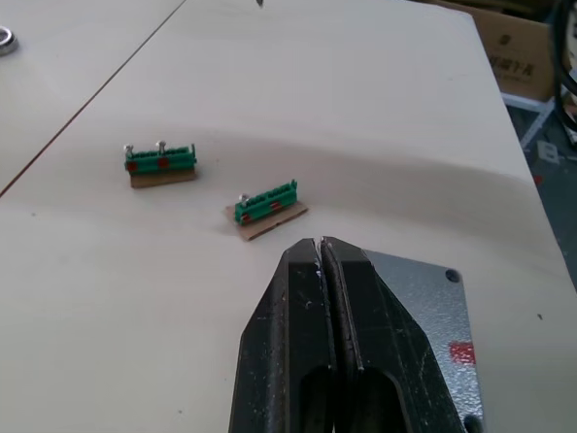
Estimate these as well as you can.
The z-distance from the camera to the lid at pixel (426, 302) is 0.17 meters.
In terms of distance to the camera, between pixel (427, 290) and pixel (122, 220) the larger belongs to pixel (122, 220).
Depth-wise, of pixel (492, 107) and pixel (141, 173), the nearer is pixel (141, 173).
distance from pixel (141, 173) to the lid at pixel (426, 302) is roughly 0.20 meters
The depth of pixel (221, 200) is 0.27 meters.
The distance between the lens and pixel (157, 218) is 0.25 meters.
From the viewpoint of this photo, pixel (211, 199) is 0.27 meters away.
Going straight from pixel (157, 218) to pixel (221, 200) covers 0.05 meters.
